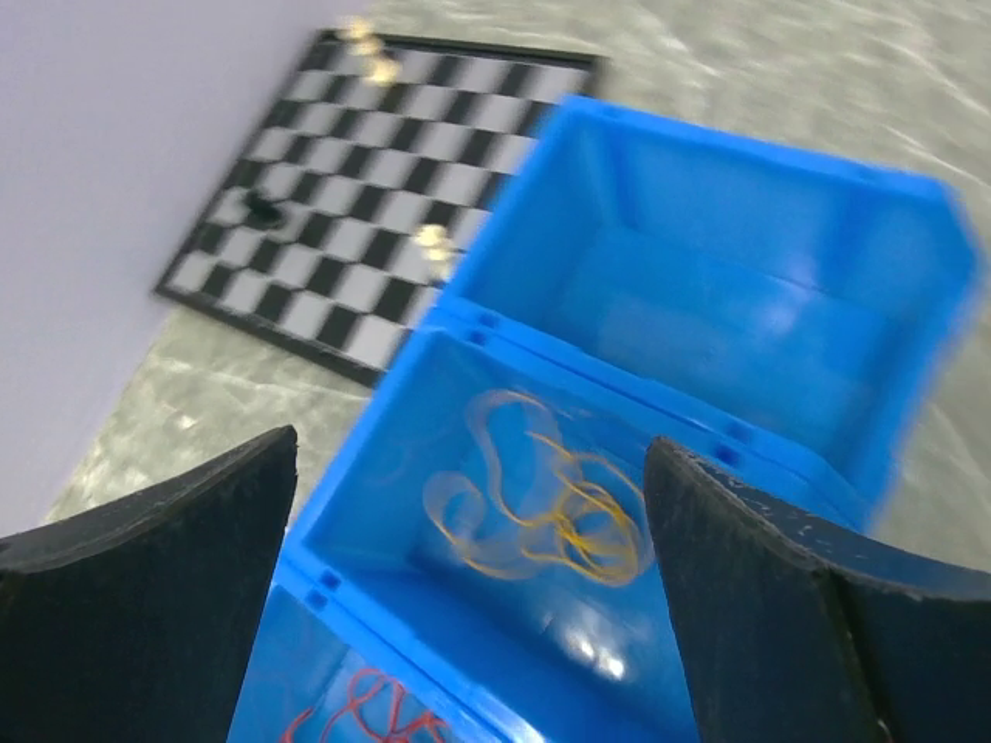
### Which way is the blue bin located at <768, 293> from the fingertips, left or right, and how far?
right by 17.9 centimetres

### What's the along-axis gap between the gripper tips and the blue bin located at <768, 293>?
20.7 centimetres

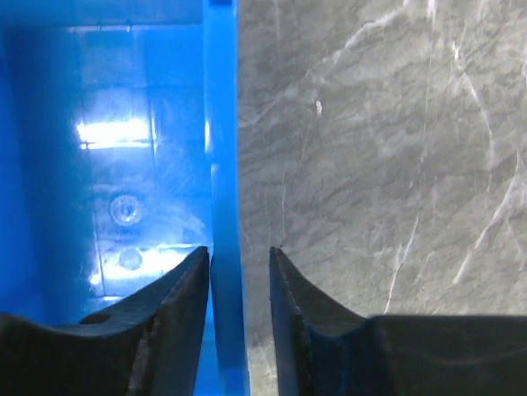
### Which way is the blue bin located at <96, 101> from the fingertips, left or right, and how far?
left by 8.8 centimetres

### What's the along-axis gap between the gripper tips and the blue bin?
10.4 centimetres

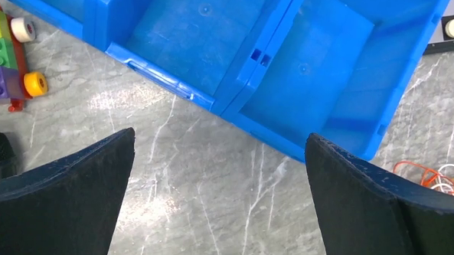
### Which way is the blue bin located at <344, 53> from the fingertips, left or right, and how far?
right by 16.0 centimetres

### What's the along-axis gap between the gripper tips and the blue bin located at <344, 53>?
23.5 centimetres

